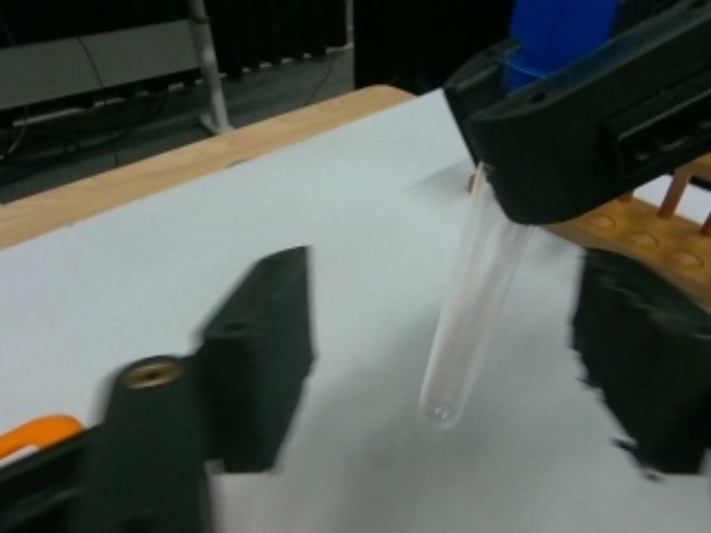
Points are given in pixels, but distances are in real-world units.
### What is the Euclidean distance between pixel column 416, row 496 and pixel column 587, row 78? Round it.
19 cm

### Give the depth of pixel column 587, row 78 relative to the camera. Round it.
7 cm

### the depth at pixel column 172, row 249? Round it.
34 cm

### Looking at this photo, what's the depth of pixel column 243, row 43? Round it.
216 cm

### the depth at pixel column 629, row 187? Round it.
8 cm

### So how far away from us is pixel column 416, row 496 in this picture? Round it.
21 cm

